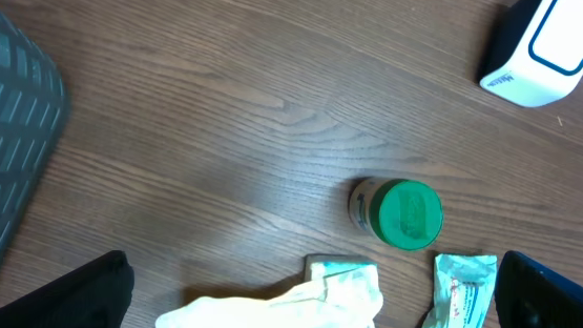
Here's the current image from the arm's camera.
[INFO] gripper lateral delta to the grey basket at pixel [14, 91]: 7 in to the left
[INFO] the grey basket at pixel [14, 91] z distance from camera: 9 in
